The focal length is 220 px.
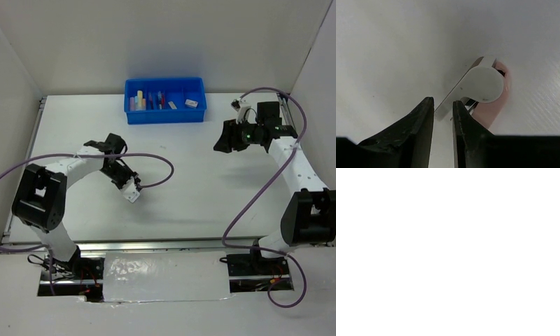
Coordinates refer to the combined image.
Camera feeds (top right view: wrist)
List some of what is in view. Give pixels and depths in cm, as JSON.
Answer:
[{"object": "eraser", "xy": [487, 84], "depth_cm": 14.1}]

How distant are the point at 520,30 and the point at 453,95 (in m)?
0.064

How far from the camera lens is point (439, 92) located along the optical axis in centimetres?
18.5

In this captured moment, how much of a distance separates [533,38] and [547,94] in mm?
42

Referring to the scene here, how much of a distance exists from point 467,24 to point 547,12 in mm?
53

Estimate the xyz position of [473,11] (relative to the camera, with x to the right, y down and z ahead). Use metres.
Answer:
(0.018, -0.051, 0.152)

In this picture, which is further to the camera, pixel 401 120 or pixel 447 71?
pixel 447 71

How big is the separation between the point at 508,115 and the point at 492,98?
0.037 m

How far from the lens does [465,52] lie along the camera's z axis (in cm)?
16.5

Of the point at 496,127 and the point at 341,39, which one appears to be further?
the point at 341,39

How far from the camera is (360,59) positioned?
202mm

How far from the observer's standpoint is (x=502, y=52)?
156 mm

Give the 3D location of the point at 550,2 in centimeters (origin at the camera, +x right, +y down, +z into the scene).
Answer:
(6.5, -5.2, 13.4)

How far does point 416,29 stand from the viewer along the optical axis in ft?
0.563

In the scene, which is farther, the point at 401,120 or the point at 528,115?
the point at 528,115

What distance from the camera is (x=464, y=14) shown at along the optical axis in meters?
0.155

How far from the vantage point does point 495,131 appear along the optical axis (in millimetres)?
180

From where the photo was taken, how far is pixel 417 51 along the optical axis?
178mm
